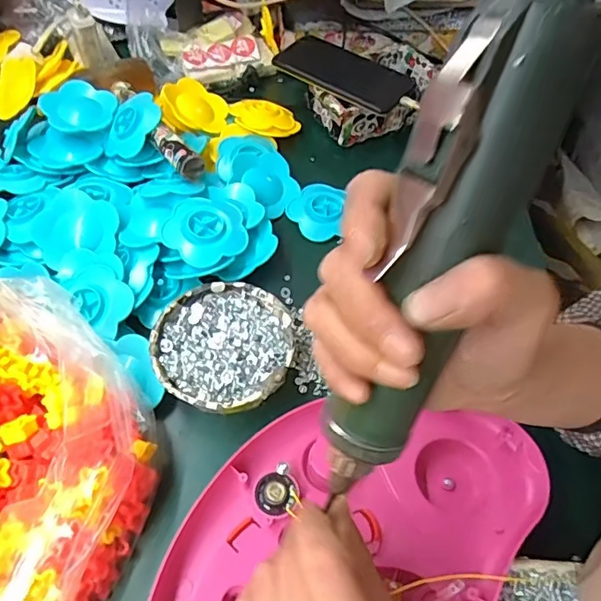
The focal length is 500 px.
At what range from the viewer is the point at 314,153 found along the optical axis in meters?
0.61

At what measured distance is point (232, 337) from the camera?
0.43m

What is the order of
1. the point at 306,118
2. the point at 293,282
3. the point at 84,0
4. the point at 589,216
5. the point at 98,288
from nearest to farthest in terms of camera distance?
the point at 98,288 → the point at 293,282 → the point at 306,118 → the point at 84,0 → the point at 589,216

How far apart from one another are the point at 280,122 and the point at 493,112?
1.595ft

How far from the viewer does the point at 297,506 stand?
1.083 ft

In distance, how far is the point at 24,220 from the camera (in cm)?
48.3

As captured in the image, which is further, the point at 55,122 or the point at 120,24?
the point at 120,24

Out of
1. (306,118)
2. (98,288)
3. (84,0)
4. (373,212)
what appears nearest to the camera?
(373,212)

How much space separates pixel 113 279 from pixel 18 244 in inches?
4.55

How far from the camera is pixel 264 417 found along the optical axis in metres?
0.41

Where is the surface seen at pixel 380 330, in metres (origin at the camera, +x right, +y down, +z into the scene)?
(0.029, 0.011, 0.186)

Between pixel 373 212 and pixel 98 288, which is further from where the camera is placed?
pixel 98 288

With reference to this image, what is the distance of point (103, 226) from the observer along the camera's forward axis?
1.569ft

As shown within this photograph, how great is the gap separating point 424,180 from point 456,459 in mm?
283

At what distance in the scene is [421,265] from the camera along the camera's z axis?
18.6cm

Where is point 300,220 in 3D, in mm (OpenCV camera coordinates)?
(0, -84, 534)

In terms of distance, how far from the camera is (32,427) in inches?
14.47

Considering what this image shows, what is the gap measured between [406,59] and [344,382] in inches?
22.55

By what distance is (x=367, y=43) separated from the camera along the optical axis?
26.39 inches

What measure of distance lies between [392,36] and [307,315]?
589mm

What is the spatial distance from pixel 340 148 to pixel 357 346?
18.05 inches

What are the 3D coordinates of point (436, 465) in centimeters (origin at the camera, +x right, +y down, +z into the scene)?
(10.4, 12.7, 38.5)
